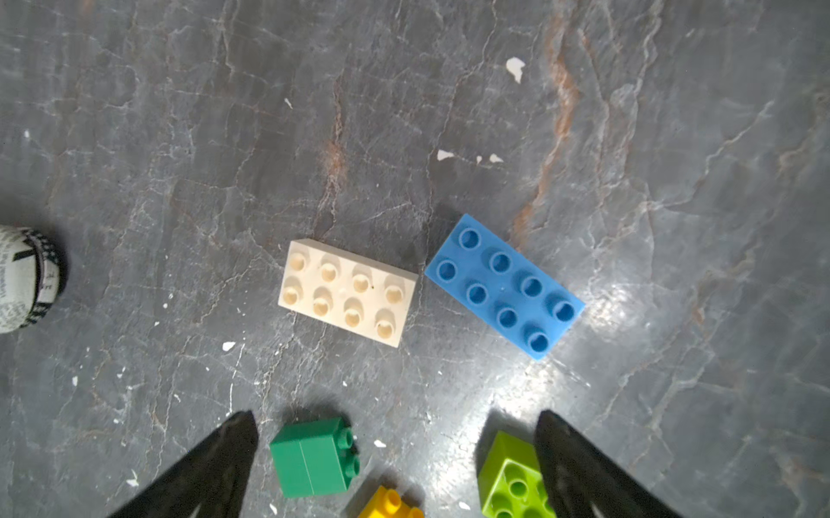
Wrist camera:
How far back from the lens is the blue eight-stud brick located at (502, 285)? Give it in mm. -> 127 millimetres.
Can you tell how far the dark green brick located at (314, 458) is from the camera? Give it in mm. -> 157 millimetres.
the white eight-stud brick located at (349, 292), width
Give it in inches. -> 1.3 inches.
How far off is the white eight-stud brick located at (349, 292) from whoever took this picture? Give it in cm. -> 13.9 centimetres.
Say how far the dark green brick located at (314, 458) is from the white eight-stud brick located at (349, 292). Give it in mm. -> 90 millimetres.
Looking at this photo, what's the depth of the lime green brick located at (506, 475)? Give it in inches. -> 5.4 inches.
